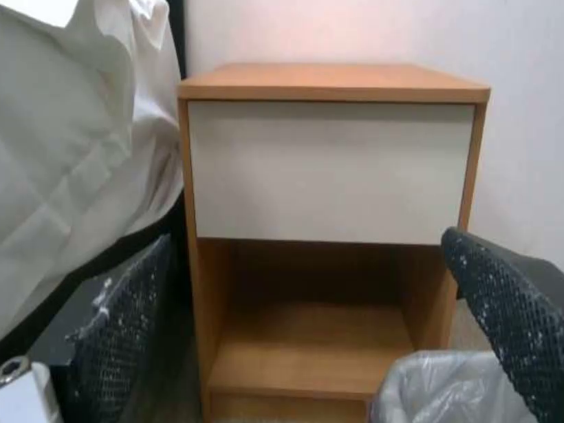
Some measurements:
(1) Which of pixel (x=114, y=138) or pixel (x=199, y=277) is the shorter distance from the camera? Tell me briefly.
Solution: pixel (x=114, y=138)
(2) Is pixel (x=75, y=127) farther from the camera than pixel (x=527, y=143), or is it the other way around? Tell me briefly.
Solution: Looks like pixel (x=527, y=143).
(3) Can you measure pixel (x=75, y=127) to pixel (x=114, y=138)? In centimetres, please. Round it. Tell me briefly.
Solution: Around 5 cm, point to point.
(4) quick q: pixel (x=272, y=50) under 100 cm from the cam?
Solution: yes
